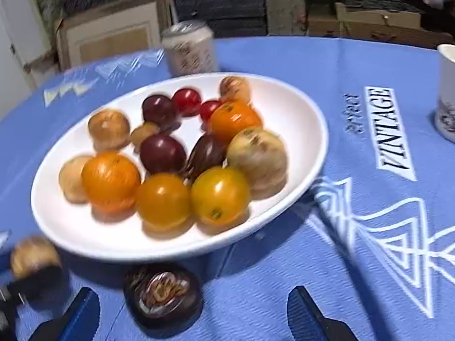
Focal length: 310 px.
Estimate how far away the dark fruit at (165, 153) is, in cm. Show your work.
Actual size ≈ 3.6 cm
Endpoints: (139, 155), (185, 152)
Size in the image = √((185 − 139)² + (155 − 152)²) = 46 px
Distance from the camera = focal length × actual size ÷ size in the image = 310 × 3.6 ÷ 46 = 24.3 cm
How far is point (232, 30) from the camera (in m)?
1.17
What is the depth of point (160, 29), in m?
1.14
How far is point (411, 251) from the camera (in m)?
0.16
